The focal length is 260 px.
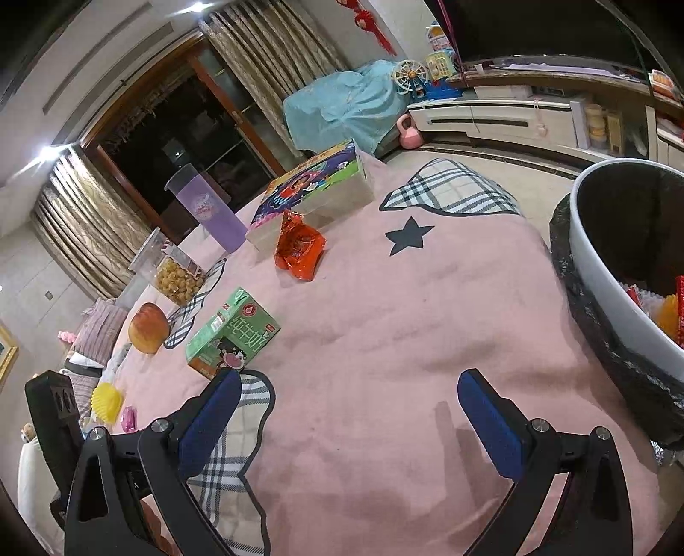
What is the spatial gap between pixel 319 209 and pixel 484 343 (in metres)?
0.247

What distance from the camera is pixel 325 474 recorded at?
126mm

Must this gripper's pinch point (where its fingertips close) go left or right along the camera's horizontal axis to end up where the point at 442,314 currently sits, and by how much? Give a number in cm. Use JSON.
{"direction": "right", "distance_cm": 5.9}

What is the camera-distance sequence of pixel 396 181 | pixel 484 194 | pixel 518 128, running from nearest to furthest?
pixel 484 194
pixel 396 181
pixel 518 128

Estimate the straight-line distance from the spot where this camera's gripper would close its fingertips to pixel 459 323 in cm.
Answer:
7.1

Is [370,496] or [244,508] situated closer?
[370,496]

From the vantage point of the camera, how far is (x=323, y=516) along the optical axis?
0.107 metres

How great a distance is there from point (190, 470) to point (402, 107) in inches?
77.45

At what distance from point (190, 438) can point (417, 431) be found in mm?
106

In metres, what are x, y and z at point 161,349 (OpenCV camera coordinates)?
(-0.330, 0.099, 0.376)

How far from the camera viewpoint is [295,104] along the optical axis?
179.1 cm

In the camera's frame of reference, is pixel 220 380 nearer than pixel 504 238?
Yes

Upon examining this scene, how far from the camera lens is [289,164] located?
243.8 centimetres

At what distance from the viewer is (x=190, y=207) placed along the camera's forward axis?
403 mm

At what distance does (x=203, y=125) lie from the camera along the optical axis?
245.7 cm

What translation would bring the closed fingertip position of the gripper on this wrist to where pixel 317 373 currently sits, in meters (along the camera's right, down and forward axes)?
(-0.023, 0.021, 0.052)

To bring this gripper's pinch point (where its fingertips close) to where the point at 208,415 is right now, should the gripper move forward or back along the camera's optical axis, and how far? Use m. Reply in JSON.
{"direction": "back", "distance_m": 0.053}

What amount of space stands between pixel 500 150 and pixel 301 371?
1.500 meters

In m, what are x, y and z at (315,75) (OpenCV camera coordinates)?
(-0.312, -2.140, 1.917)

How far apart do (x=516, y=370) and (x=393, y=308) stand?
97 millimetres

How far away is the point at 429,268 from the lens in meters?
0.190

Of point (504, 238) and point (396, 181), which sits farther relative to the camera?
point (396, 181)

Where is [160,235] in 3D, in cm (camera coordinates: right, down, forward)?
(-35.4, -11.1, 39.7)

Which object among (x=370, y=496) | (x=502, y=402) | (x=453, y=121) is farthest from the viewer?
(x=453, y=121)

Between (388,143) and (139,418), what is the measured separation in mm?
1925

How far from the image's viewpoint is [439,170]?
0.275 m

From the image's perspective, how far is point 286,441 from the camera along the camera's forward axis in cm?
15.4
